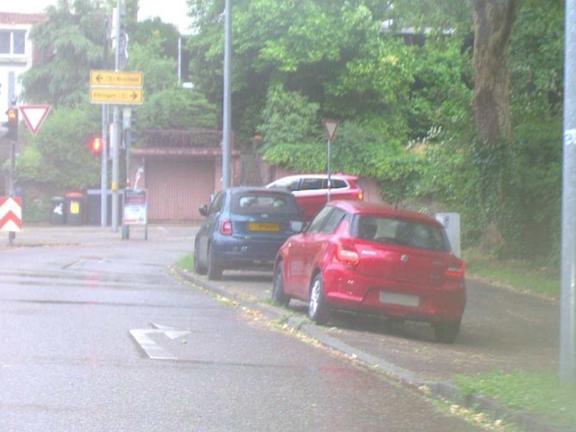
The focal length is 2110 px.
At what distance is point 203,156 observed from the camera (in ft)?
230

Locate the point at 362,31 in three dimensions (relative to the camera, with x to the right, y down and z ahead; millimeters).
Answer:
(2546, -6288, 72084)

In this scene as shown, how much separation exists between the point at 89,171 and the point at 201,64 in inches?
389

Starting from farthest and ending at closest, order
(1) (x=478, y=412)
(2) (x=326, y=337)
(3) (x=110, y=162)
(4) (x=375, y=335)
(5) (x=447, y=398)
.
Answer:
(3) (x=110, y=162) > (4) (x=375, y=335) > (2) (x=326, y=337) > (5) (x=447, y=398) > (1) (x=478, y=412)

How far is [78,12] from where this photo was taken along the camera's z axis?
246ft

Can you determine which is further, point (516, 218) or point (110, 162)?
point (110, 162)

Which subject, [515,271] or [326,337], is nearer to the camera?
[326,337]

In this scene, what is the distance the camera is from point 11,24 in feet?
254

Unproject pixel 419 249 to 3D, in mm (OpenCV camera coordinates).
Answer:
(1497, 376, 23965)

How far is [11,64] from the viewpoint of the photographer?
77626 millimetres

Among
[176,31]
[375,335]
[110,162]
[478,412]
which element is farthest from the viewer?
[176,31]

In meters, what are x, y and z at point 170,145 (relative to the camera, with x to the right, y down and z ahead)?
(-4.06, -2.40, 72.67)

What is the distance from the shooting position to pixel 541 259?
39.6m

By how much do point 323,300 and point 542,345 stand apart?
9.08ft

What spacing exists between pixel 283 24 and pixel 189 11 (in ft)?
25.2

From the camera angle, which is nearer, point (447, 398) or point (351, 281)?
point (447, 398)

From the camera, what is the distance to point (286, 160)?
231 feet

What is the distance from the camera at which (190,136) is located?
72457 millimetres

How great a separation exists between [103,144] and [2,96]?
8.25m

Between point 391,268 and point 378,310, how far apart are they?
0.49m

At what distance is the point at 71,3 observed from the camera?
77.9 meters

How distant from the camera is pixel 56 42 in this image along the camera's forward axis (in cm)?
7487

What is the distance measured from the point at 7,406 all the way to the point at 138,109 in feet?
183
